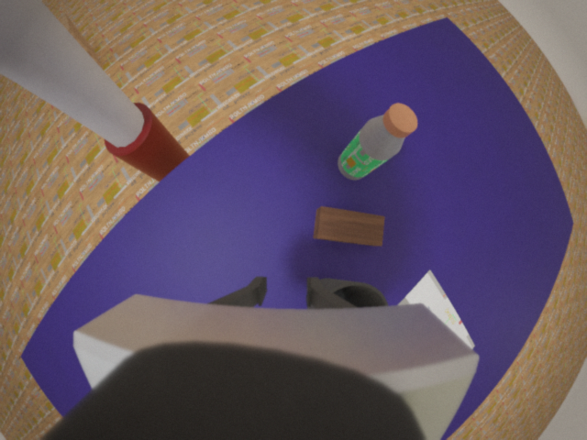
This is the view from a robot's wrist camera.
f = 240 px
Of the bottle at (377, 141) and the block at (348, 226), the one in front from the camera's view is the bottle.
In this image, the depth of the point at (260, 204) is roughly 31 cm.
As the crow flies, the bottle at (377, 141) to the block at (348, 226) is 11 cm.
